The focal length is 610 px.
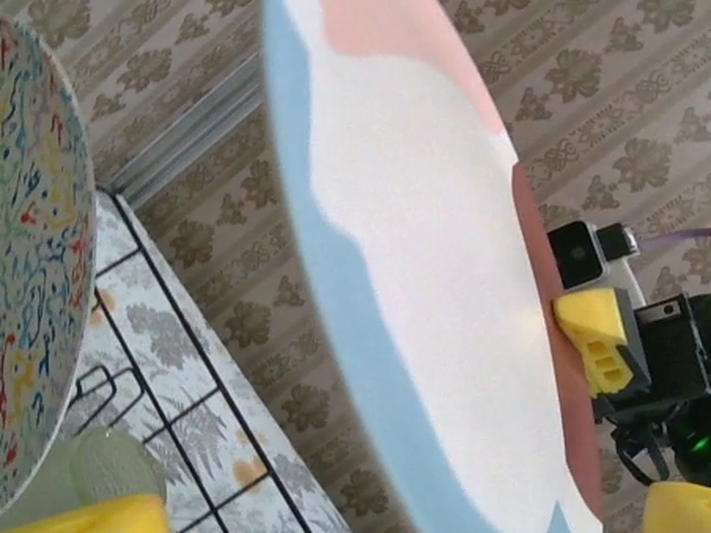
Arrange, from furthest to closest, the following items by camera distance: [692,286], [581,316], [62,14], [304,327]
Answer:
1. [304,327]
2. [692,286]
3. [62,14]
4. [581,316]

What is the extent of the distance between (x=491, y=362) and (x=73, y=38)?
580mm

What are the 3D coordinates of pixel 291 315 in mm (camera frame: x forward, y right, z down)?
(847, -86, 67)

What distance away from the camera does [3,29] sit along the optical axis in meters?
0.301

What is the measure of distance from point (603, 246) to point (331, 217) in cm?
31.1

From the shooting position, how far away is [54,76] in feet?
0.904

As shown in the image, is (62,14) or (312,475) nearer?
(62,14)

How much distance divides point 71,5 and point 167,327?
34.2 centimetres

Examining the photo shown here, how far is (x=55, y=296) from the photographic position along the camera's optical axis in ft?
0.876

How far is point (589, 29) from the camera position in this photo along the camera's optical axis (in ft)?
2.479

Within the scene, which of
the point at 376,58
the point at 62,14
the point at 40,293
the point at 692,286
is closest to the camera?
the point at 376,58

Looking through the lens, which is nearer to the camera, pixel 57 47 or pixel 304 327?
pixel 57 47

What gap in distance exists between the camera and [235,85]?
2.743ft

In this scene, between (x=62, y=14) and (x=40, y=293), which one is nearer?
(x=40, y=293)

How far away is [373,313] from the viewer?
12.8 centimetres

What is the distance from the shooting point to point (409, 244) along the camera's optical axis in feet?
0.533

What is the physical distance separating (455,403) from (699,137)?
71.5cm

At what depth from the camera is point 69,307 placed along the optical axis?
0.259 metres

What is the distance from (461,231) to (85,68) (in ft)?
1.909

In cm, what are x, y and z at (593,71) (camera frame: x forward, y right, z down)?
(75.4, 29.7, -24.3)

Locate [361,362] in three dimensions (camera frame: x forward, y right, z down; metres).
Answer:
(0.115, 0.001, 0.018)

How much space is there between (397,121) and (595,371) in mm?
203

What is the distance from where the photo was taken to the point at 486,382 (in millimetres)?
185
